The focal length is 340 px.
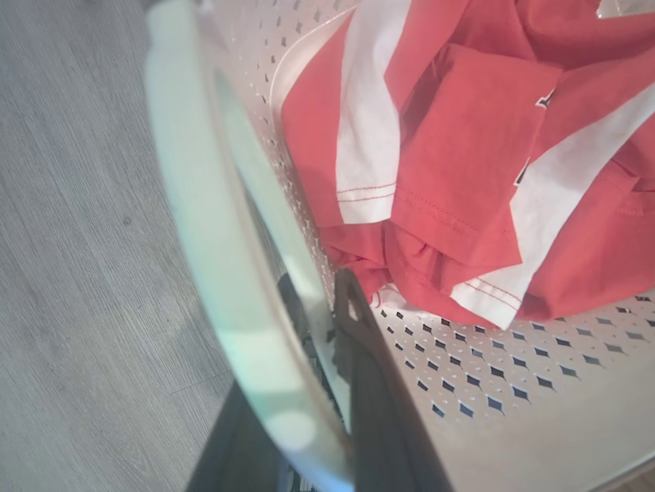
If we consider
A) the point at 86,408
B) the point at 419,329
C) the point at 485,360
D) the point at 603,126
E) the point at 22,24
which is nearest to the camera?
the point at 603,126

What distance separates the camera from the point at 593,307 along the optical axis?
0.549 ft

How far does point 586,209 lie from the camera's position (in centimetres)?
15.7

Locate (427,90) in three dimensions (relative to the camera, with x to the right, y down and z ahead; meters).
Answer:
(0.044, -0.068, 0.144)

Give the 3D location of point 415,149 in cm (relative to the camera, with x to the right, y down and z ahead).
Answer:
(3.9, -4.3, 14.7)

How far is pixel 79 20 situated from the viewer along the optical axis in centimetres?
34.9

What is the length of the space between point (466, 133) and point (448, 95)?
0.058 feet

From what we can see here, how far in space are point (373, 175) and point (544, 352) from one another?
0.388ft

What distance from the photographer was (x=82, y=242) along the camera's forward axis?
39.1 centimetres

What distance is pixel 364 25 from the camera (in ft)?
0.45

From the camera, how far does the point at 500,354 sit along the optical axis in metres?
0.17

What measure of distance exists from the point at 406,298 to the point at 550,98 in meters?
0.11

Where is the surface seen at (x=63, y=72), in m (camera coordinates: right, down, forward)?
(-0.296, -0.195, 0.357)

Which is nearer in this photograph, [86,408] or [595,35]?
[595,35]

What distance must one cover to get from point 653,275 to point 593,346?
0.05 metres

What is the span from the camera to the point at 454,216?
150mm

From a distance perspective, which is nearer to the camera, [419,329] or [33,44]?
[419,329]

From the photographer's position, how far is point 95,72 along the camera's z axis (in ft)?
1.18

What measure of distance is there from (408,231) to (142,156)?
1.142ft

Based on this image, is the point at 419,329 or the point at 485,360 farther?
the point at 419,329

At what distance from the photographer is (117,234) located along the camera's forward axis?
39.3 cm

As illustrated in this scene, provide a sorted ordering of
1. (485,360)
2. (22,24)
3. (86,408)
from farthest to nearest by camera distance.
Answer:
1. (86,408)
2. (22,24)
3. (485,360)

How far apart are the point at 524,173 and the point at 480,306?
0.07m
